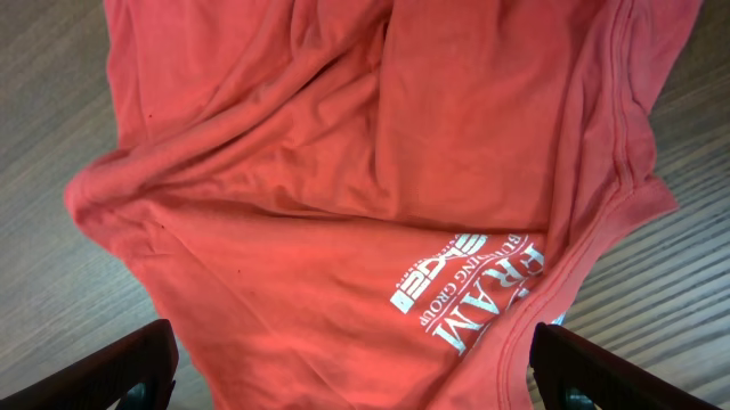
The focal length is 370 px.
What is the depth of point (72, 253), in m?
0.318
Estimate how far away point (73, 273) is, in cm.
31.8
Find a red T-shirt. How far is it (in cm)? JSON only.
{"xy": [371, 186], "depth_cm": 26.7}
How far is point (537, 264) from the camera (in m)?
0.246
